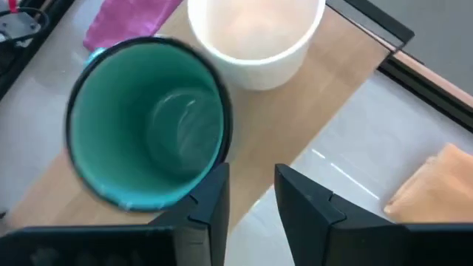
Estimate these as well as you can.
Distance from the claw tips to the teal mug seen at (148, 140) is estimated at 148 millimeters.
